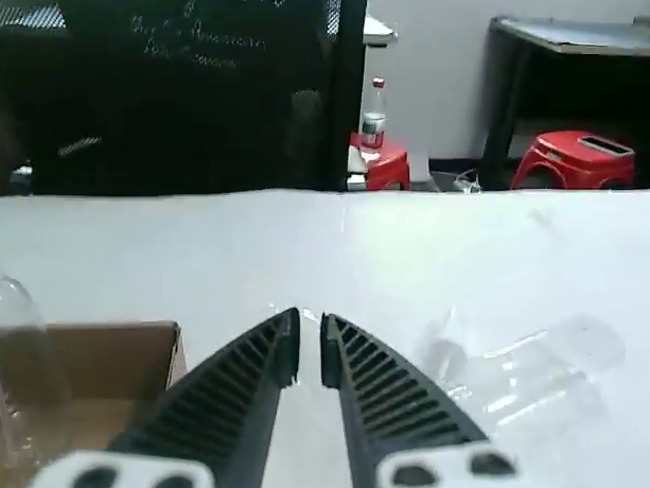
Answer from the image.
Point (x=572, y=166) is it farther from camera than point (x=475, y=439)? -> Yep
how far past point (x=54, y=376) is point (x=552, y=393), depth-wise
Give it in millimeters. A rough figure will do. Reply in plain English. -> 59 mm.
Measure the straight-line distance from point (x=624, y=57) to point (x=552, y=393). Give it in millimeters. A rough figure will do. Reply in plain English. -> roughly 1860 mm
